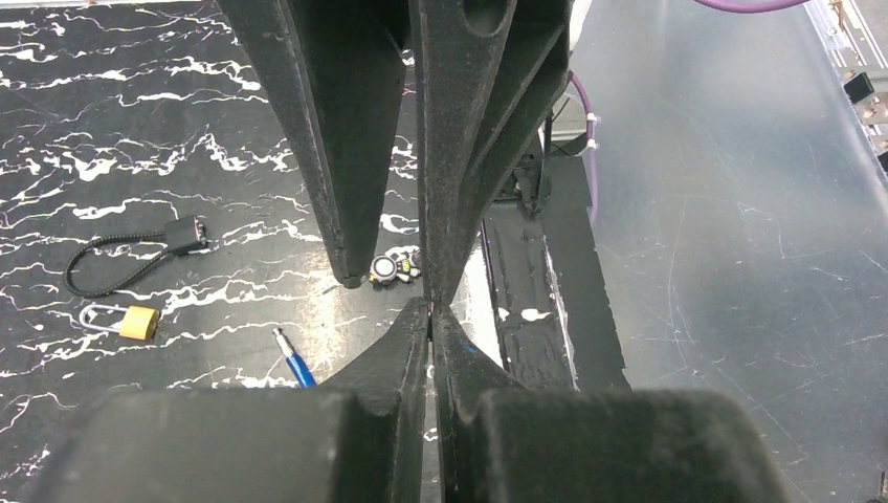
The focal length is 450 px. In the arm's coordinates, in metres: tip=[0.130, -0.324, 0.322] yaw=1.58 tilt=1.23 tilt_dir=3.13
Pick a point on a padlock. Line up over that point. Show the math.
Padlock: at (139, 316)
Where the gripper would land: (428, 309)
Error right in the image ≈ -0.260 m
Error up in the image ≈ 0.057 m
Image right, in the arm's axes = (cos(yaw), sin(yaw)) = (cos(1.58), sin(1.58)) = (-0.009, 1.000)
Image up, in the arm's axes = (-sin(yaw), cos(yaw)) = (-1.000, -0.009)
Move = error right · image right + error up · image up = -0.260 · (-0.009, 1.000) + 0.057 · (-1.000, -0.009) = (-0.055, -0.261) m
Goal = tip + move = (0.130, -0.324) + (-0.055, -0.261) = (0.075, -0.585) m
Length of the move = √((-0.055)² + (-0.261)²) = 0.267 m
Lined up before the move (within 0.02 m)? 0.267 ≥ 0.02, so no
